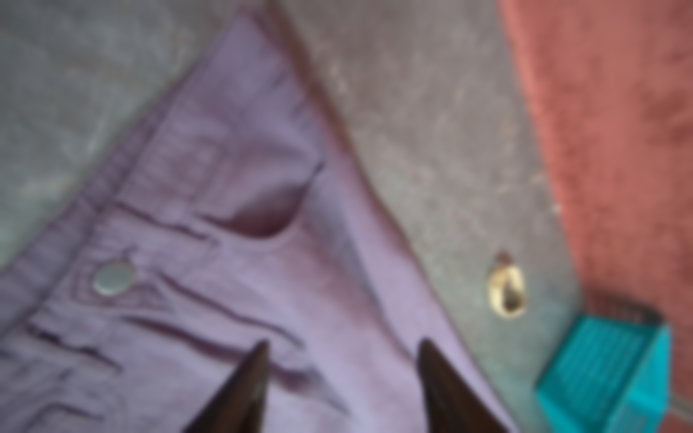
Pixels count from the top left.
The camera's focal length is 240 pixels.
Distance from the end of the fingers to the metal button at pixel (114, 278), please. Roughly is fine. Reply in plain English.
Distance from the fingertips to the metal button at pixel (114, 278): 15 cm.

